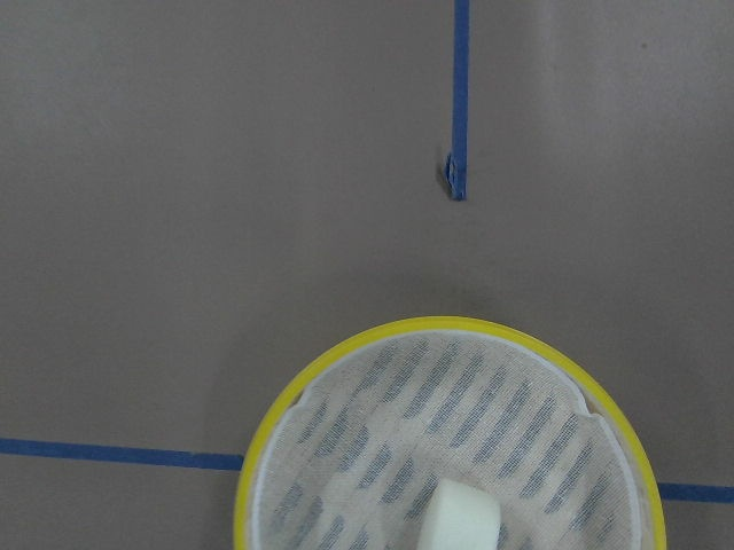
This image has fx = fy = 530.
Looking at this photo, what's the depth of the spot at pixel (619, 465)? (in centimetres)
The depth of the spot at pixel (619, 465) is 28.8 centimetres.
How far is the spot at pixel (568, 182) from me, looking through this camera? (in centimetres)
Seen from the camera, the spot at pixel (568, 182) lies at a depth of 34.4 centimetres.
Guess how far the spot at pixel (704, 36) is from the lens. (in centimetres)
Measured from the camera, the spot at pixel (704, 36) is 34.7 centimetres away.
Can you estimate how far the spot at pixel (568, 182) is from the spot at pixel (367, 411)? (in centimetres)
The direct distance between the spot at pixel (367, 411) and the spot at pixel (568, 182) works out to 19.3 centimetres.
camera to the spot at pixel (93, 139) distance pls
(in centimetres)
The camera sees the spot at pixel (93, 139) at a depth of 37.3 centimetres.
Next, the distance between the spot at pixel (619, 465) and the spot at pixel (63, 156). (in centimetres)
The distance of the spot at pixel (619, 465) from the spot at pixel (63, 156) is about 40.6 centimetres.
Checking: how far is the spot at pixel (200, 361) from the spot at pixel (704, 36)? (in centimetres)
The estimated distance from the spot at pixel (704, 36) to the spot at pixel (200, 361) is 39.4 centimetres.
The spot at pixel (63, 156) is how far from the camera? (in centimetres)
From where the picture was taken, the spot at pixel (63, 156) is about 37.4 centimetres away.
